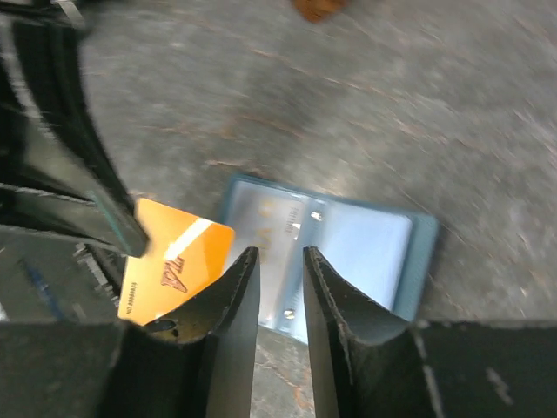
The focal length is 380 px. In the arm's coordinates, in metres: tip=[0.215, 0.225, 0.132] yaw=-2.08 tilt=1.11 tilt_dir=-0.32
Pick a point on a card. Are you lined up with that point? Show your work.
Card: pixel (179, 266)
Where the gripper would land if it went straight down: (344, 266)
Gap right in the image ≈ -0.073 m
Gap up in the image ≈ -0.003 m
Image right, in the arm's axes = (cos(yaw), sin(yaw)) = (cos(-2.08), sin(-2.08)) = (-0.487, -0.873)
Image up, in the arm's axes = (-sin(yaw), cos(yaw)) = (0.873, -0.487)
Move = gap right * image right + gap up * image up = -0.073 * (-0.487, -0.873) + (-0.003) * (0.873, -0.487) = (0.033, 0.065) m
New position = tip + move = (0.215, 0.225) + (0.033, 0.065) = (0.248, 0.290) m
Distance to move = sqrt(0.033^2 + 0.065^2) = 0.073 m
Lined up (within 0.02 m)? 0.073 >= 0.02, so no
